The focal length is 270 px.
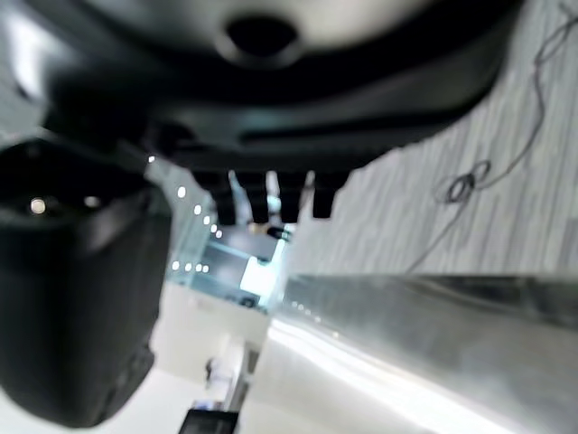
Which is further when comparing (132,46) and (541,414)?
(541,414)

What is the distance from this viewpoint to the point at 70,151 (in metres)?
0.06

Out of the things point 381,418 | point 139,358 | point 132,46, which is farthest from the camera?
point 381,418

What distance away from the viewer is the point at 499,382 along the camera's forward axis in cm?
13.0

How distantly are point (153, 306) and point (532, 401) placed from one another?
15.9 centimetres

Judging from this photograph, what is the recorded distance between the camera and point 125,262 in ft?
0.24

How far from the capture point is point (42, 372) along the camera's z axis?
0.232 feet

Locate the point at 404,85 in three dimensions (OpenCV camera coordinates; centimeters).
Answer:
(2.1, -2.5, 4.9)

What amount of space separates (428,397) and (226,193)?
0.16m

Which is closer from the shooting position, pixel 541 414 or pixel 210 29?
pixel 210 29

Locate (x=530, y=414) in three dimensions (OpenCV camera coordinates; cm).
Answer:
(10.2, 7.9, 11.2)

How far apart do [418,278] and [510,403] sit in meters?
0.11

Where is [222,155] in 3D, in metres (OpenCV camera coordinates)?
(-0.017, -0.018, 0.070)

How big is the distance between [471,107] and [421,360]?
0.560ft

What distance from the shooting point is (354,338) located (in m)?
0.26

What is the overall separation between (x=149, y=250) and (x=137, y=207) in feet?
0.05

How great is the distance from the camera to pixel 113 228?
2.51 inches

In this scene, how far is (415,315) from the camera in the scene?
0.20m

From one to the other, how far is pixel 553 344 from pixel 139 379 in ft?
0.57

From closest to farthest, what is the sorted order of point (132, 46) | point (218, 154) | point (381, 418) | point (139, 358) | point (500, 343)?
1. point (132, 46)
2. point (218, 154)
3. point (139, 358)
4. point (500, 343)
5. point (381, 418)

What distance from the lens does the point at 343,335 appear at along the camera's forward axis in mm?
277

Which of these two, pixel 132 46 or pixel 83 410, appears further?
pixel 83 410

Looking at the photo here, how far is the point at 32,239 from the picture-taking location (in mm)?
50
